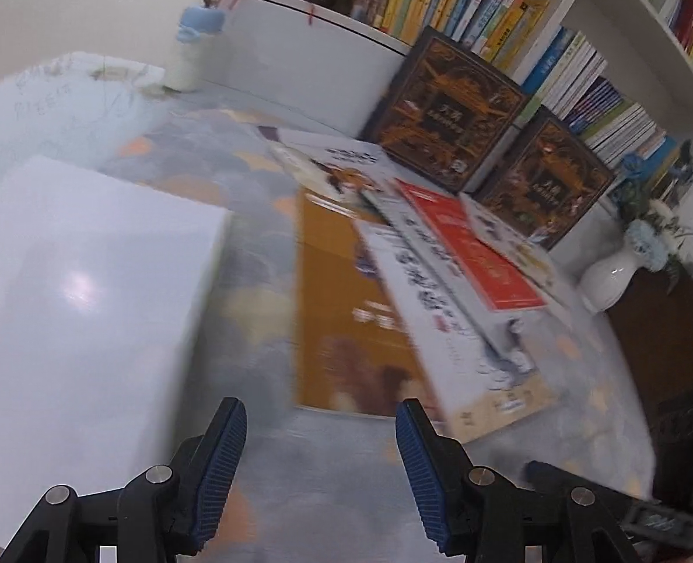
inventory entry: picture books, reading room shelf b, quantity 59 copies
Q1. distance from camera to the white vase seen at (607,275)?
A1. approx. 57.9cm

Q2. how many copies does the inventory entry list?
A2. 59 copies

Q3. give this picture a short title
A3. books spread across a patterned table

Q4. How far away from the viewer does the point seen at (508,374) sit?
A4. approx. 30.3cm

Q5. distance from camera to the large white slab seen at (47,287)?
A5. approx. 13.2cm

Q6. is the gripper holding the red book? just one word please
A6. no

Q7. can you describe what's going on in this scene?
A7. several thin books with covers in white, red and brown overlap on a table with a grey patterned cover, and two dark ornate books are propped up behind them. shelves packed with books run along the back, with a white vase of flowers off to the right. black gripper fingers reach in from the bottom edge.

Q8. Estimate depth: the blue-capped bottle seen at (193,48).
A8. approx. 39.1cm

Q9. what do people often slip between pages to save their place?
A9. a bookmark

